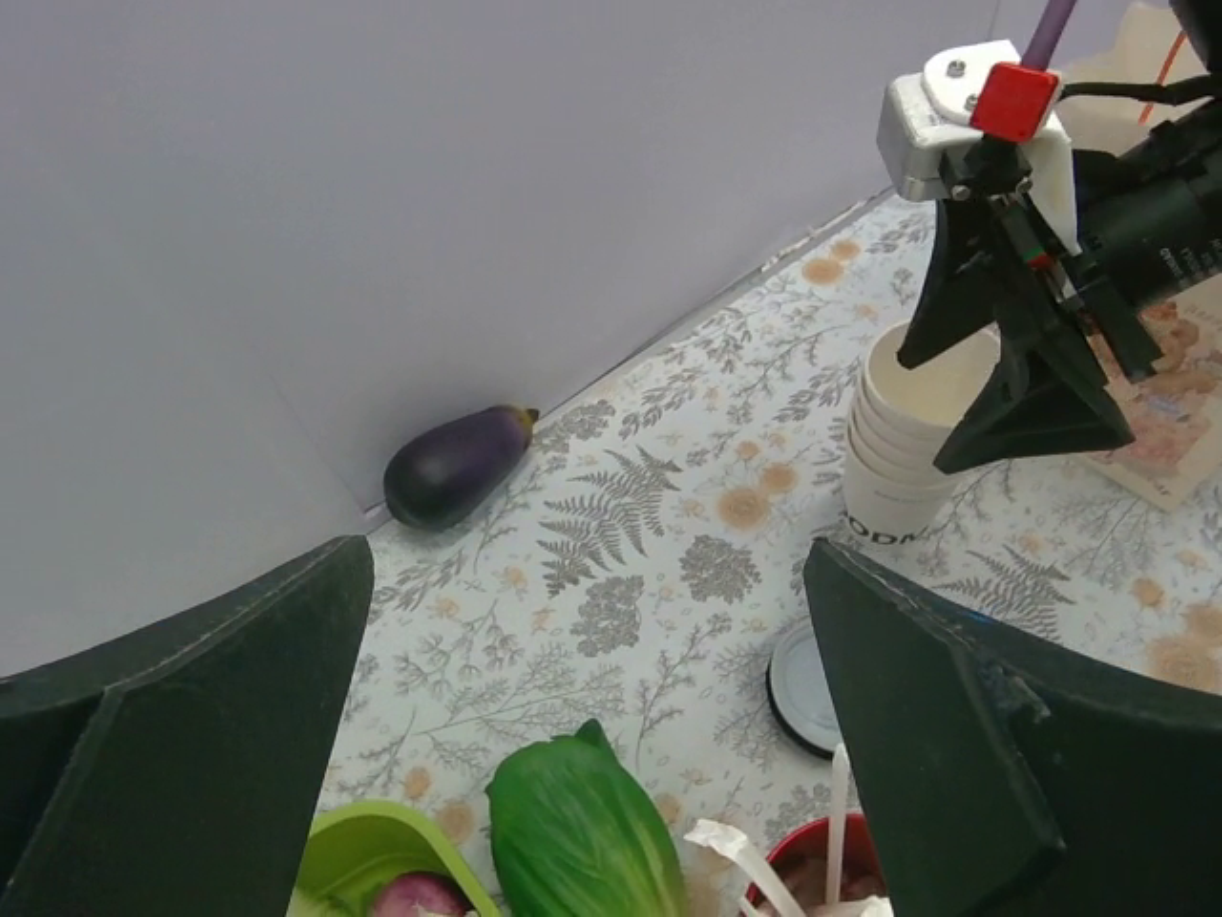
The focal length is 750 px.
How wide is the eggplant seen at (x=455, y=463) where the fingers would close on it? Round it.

7 cm

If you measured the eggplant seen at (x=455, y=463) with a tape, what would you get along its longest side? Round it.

13 cm

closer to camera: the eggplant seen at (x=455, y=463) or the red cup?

the red cup

